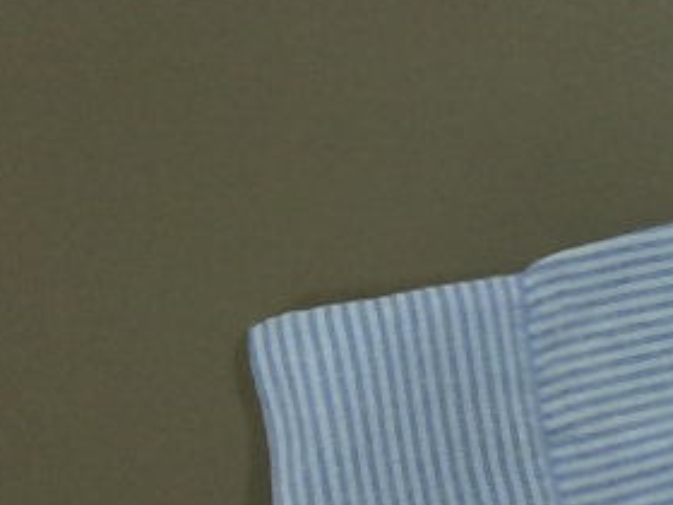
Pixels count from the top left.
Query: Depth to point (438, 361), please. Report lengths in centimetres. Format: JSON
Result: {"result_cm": 17.3}
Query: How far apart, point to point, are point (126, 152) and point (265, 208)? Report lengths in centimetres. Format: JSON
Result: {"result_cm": 2.2}
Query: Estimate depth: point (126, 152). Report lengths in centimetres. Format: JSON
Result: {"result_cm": 17.2}
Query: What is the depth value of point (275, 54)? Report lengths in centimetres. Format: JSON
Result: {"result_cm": 17.6}
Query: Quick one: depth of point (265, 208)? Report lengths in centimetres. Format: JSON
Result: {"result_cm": 17.4}
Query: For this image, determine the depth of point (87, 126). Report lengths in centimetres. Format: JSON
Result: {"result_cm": 17.2}
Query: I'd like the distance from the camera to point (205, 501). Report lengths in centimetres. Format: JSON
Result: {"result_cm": 17.1}
